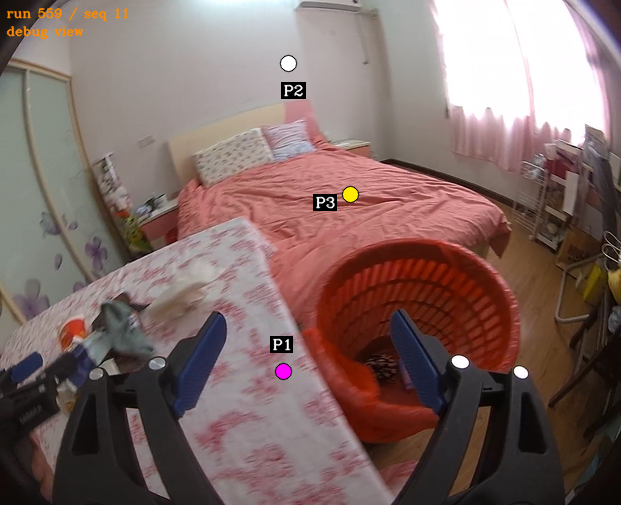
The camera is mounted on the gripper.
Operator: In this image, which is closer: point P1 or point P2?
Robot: point P1
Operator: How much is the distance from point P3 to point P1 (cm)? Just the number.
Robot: 107.3
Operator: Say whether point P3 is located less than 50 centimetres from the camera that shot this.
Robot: no
